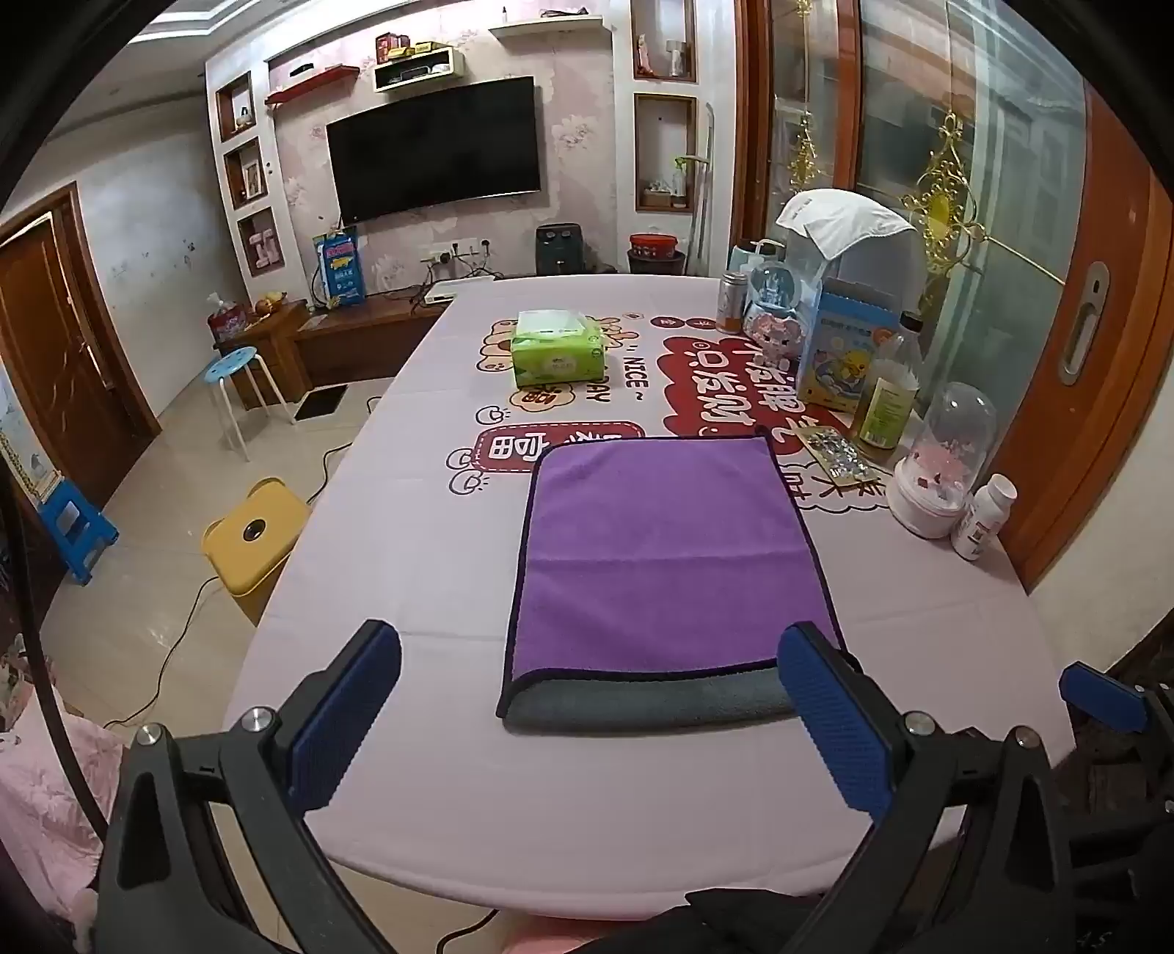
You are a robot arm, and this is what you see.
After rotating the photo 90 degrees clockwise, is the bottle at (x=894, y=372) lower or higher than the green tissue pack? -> lower
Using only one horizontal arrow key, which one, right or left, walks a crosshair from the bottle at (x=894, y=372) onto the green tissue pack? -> left
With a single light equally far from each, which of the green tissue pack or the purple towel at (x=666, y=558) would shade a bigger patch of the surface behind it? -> the purple towel
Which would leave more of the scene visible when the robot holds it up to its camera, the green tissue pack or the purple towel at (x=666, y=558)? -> the green tissue pack
